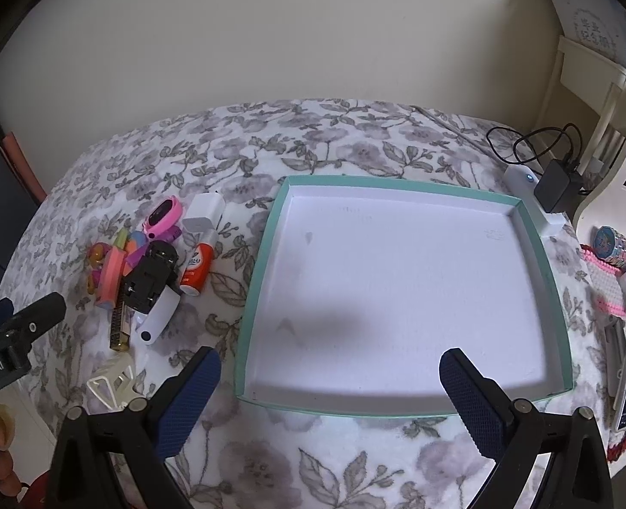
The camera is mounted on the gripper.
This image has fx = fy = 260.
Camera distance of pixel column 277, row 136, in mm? 402
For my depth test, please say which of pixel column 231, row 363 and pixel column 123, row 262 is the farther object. pixel column 123, row 262
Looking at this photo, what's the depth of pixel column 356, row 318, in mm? 219
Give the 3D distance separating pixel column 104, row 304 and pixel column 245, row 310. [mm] 175
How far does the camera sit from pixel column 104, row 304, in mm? 219
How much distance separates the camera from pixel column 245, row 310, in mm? 203
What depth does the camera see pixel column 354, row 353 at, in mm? 202
